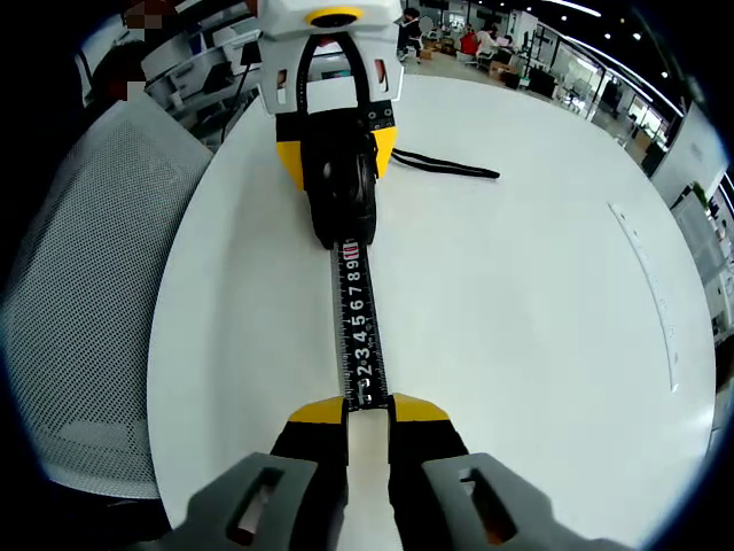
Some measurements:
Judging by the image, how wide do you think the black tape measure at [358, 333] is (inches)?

About 0.9 inches

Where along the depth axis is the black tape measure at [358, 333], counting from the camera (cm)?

About 13.7 centimeters

